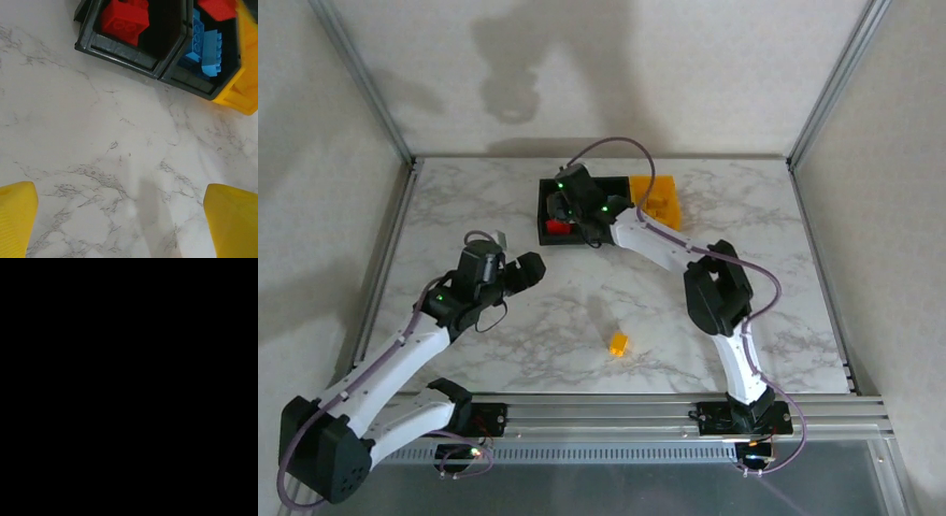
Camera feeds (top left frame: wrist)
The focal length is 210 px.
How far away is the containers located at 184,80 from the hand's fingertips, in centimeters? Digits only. 25.8
